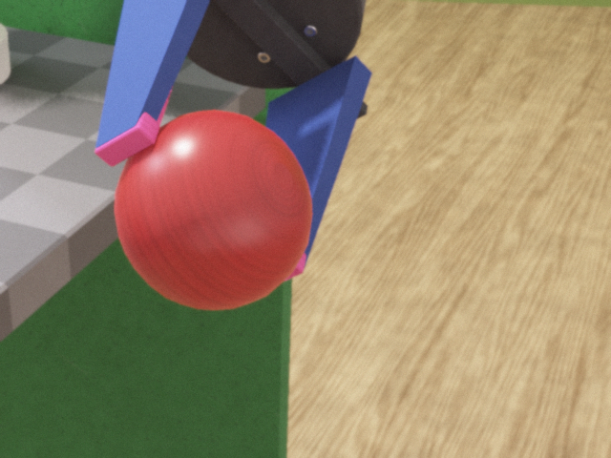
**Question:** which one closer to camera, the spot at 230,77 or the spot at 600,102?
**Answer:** the spot at 230,77

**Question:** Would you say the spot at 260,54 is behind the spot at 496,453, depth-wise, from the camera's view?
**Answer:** no

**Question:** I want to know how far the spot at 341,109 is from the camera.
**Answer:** about 16.4 in

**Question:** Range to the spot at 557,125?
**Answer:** about 108.8 in

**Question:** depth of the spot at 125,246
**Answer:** about 13.8 in

